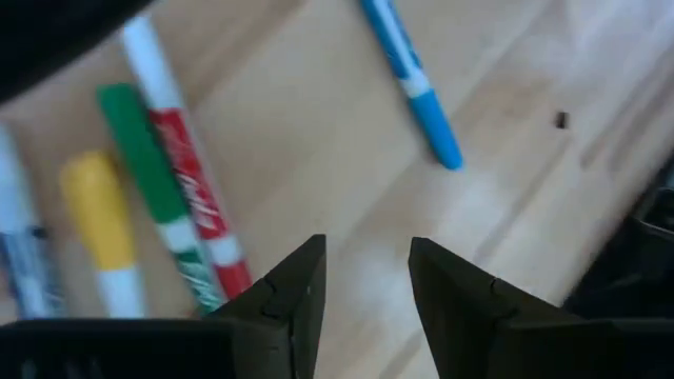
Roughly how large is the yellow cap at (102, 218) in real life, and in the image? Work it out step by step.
Real size ≈ 3.8 cm
Opposite edges: (80, 156), (120, 268)
Size in pixels = √((120 - 80)² + (268 - 156)²) = 119 px
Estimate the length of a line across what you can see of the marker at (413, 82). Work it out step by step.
Real size ≈ 1.2 cm
Opposite edges: (402, 88), (427, 76)
Size in pixels = √((427 - 402)² + (88 - 76)²) = 28 px
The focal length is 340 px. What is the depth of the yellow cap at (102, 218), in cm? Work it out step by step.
Depth = focal length × real size / size in pixels = 340 × 3.8 / 119 = 10.9 cm
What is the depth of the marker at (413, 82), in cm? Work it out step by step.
Depth = focal length × real size / size in pixels = 340 × 1.2 / 28 = 14.6 cm
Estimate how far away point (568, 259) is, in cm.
28.7
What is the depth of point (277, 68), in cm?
12.9
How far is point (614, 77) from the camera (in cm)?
24.4
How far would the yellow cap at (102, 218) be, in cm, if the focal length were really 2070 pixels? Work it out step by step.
Depth = focal length × real size / size in pixels = 2070 × 3.8 / 119 = 66.1 cm
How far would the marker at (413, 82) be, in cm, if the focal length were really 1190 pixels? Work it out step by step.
Depth = focal length × real size / size in pixels = 1190 × 1.2 / 28 = 51.0 cm
